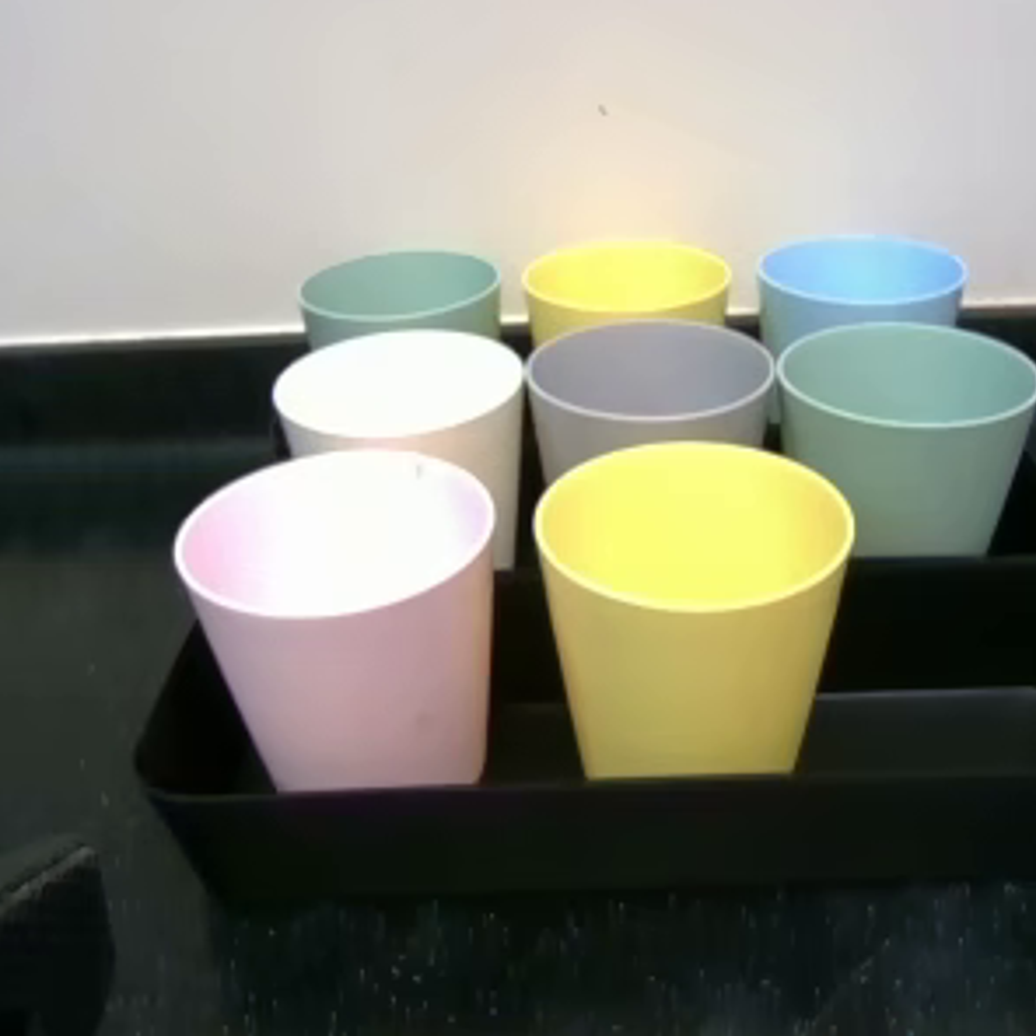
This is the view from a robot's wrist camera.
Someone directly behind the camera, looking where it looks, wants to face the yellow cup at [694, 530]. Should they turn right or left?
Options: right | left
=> right
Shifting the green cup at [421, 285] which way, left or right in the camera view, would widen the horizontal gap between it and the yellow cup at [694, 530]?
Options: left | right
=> left
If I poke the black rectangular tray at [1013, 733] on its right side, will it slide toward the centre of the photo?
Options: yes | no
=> yes
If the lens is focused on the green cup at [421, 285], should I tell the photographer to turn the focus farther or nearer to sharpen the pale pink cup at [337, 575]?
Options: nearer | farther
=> nearer
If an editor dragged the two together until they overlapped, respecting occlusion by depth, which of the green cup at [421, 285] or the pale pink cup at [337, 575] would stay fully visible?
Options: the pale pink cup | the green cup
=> the pale pink cup
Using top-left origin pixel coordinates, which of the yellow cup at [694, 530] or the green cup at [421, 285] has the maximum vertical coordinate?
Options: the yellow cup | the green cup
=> the yellow cup
